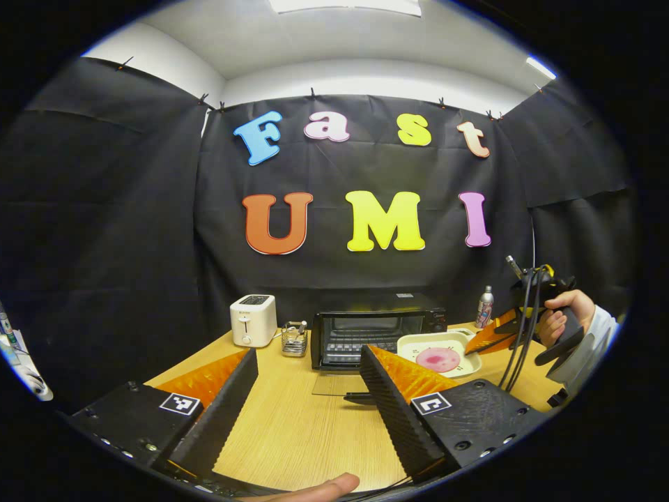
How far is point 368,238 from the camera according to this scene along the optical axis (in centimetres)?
90.3

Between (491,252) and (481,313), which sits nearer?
(481,313)

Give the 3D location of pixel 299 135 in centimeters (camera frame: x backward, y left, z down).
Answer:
(-93.1, 15.4, -63.2)

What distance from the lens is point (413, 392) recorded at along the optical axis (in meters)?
0.081

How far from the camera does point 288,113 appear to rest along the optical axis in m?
0.934

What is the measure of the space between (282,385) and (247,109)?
1377mm

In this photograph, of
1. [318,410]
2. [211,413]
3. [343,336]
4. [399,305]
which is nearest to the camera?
[211,413]

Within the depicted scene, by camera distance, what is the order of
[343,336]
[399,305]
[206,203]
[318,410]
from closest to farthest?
[318,410]
[399,305]
[343,336]
[206,203]

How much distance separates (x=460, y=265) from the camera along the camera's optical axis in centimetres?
88.1

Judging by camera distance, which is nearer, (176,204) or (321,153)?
(176,204)

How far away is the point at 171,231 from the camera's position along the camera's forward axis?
27.80 inches

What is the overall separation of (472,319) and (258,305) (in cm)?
93.9

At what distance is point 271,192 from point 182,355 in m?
0.906

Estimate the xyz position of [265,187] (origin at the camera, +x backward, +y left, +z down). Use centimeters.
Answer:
(-91.9, 30.2, -32.5)

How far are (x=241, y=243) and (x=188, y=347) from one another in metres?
0.580

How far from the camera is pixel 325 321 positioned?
497 mm

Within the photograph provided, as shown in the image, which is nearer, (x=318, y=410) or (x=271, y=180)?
(x=318, y=410)

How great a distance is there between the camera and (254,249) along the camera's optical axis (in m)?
0.880

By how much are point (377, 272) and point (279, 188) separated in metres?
0.582

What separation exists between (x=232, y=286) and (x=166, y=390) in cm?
88.6

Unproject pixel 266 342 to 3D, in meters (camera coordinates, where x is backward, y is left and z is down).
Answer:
(-0.604, 0.202, 0.319)

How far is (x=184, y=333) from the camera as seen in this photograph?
717 mm

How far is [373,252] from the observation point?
88.6cm
